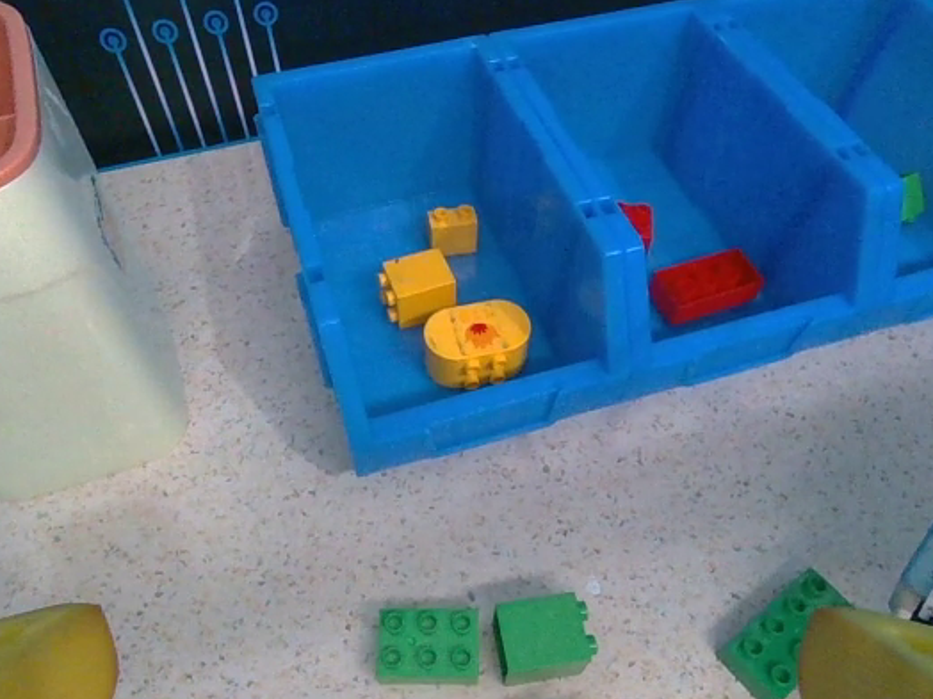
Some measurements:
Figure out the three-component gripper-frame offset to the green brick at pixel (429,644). left 1.1 centimeters, then down 18.2 centimeters, then forward 16.8 centimeters
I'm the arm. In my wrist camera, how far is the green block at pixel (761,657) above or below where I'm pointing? down 18.5 centimeters
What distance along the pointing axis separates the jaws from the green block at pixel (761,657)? 16.5 centimeters
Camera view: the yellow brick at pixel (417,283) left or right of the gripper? left
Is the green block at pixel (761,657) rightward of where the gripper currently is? yep
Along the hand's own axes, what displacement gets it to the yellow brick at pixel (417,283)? left 2.4 centimeters, then down 6.3 centimeters, then forward 34.4 centimeters
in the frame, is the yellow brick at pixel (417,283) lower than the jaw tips nope
